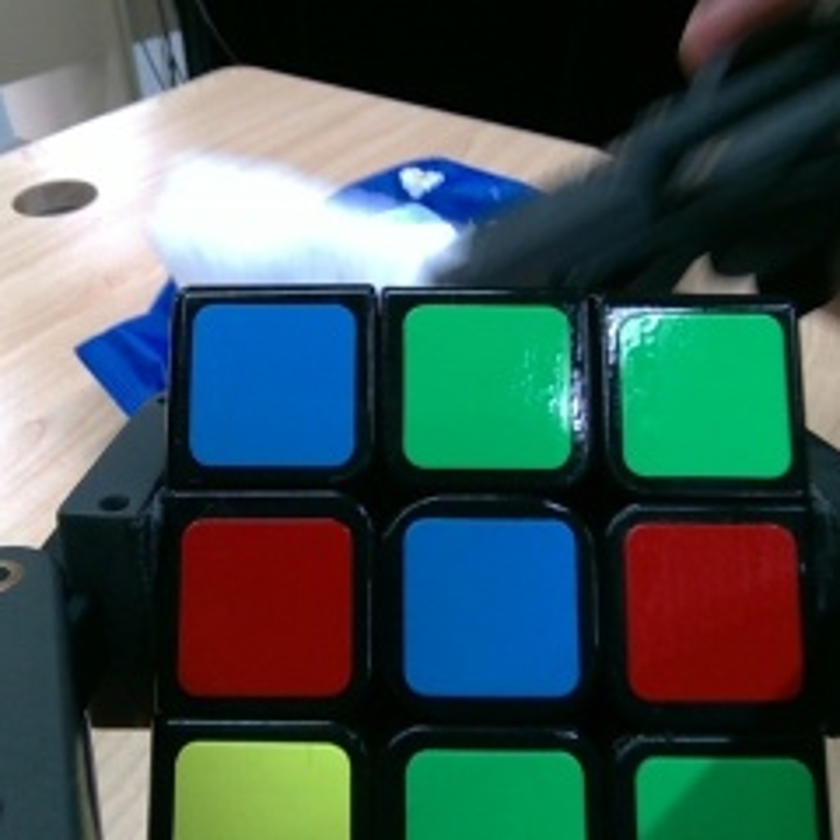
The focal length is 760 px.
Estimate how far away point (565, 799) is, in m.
0.070
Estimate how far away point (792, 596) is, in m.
0.071
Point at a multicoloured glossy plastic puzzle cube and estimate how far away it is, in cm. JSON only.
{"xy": [488, 621], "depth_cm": 7.3}
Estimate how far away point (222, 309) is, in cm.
7.7
